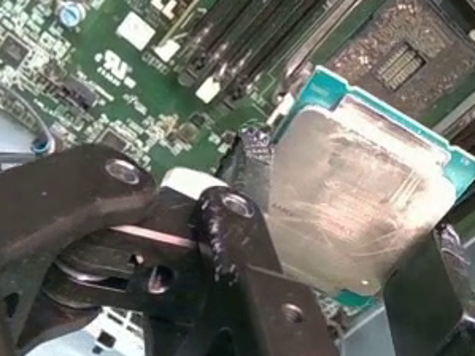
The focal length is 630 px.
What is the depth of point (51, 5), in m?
0.27
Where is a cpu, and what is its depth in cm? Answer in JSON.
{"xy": [353, 191], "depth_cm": 14.3}
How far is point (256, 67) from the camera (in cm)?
27.7
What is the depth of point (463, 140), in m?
0.30
